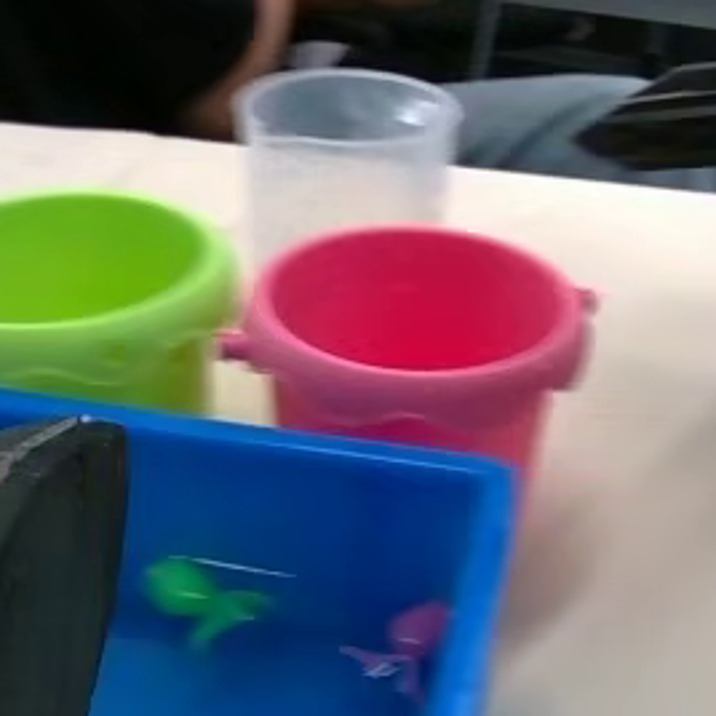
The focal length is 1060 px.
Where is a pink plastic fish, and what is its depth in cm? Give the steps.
Pixel: (415, 631)
Edges: (379, 676), (412, 606)
Apparent size = √((412 - 379)² + (676 - 606)²) = 77 px
True size ≈ 2.4 cm
Depth = focal length × true size / apparent size = 1060 × 2.4 / 77 = 33.0 cm
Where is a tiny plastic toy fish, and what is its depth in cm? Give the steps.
Pixel: (185, 591)
Edges: (172, 556), (234, 626)
Apparent size = √((234 - 172)² + (626 - 556)²) = 94 px
True size ≈ 2.9 cm
Depth = focal length × true size / apparent size = 1060 × 2.9 / 94 = 32.7 cm
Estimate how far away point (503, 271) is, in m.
0.370
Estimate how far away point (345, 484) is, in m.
0.295
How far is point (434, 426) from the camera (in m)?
0.309
